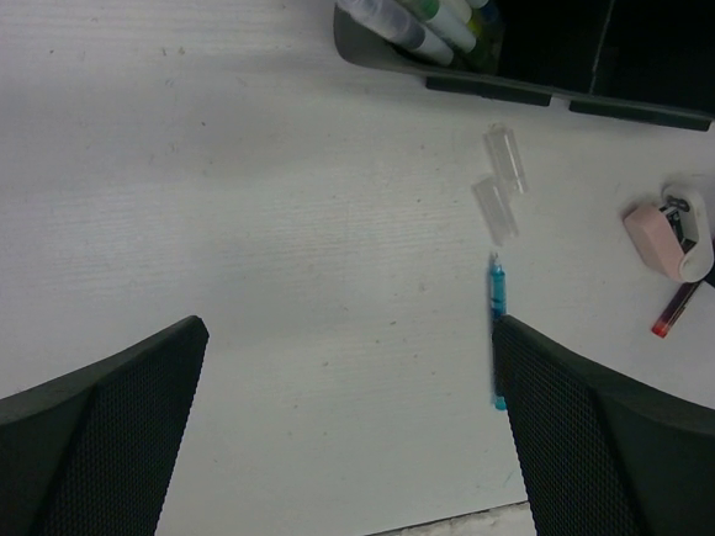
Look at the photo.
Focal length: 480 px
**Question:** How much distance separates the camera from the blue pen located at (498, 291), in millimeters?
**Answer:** approximately 312 millimeters

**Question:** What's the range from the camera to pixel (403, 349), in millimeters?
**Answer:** approximately 319 millimeters

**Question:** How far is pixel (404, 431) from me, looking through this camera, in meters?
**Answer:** approximately 0.345 meters

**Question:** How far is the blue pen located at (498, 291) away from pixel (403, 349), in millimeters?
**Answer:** approximately 73 millimeters

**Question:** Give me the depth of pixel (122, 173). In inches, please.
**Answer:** approximately 9.6 inches

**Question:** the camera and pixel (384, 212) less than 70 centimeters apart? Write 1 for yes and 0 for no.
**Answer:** 1

